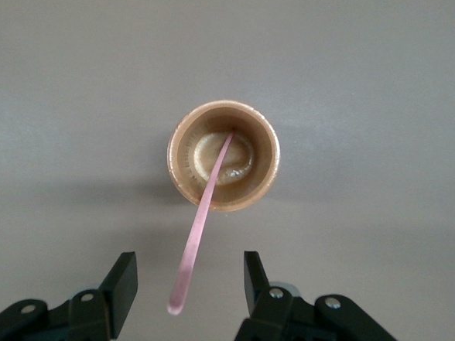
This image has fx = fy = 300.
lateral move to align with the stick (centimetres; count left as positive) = -0.5
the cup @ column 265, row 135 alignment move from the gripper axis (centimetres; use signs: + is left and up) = -5.5, 6.8
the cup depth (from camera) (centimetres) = 23.0
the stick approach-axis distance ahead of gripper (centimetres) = 2.3
